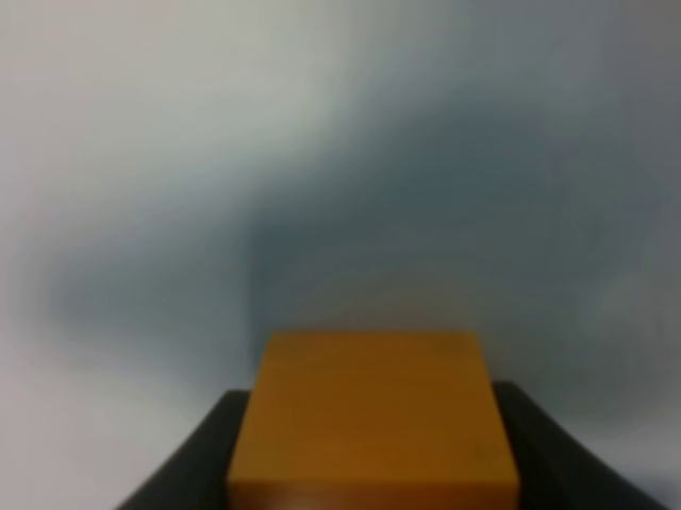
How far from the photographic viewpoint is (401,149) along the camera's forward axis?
0.11 m

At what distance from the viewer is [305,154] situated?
4.51 inches

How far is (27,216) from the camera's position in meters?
0.12

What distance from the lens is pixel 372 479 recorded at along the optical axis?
0.330 feet

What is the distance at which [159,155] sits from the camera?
117mm

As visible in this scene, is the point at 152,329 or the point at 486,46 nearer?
the point at 486,46

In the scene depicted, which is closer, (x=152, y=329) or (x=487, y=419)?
(x=487, y=419)

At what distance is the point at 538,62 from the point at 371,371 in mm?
62

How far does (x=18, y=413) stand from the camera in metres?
0.14

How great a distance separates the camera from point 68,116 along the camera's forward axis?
4.55 inches

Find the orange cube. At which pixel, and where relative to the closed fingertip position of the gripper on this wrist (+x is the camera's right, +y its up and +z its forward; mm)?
(372, 415), offset (3, 2, -8)

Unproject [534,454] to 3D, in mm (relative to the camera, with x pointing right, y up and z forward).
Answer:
(31, -32, 105)

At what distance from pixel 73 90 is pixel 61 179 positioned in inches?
0.65

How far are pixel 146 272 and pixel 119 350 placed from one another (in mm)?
20

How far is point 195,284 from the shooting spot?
0.422ft

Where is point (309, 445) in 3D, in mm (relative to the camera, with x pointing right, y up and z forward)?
(-6, -31, 107)

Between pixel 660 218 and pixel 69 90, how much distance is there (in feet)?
0.35
